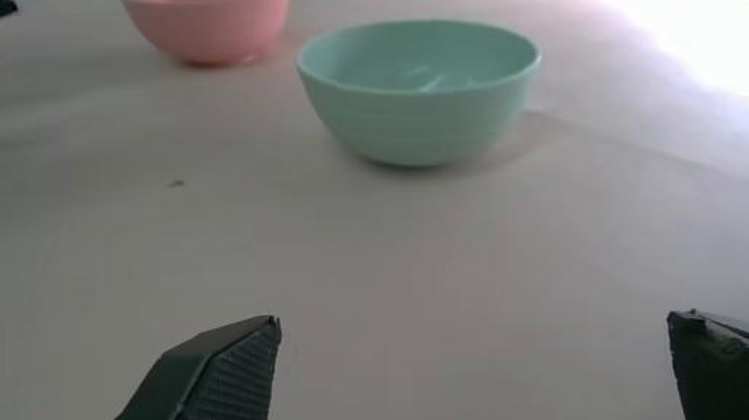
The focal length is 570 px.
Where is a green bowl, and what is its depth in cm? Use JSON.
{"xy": [441, 76], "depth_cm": 37.6}
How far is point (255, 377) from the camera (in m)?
0.090
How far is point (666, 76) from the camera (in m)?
0.430
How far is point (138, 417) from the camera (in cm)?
6.6
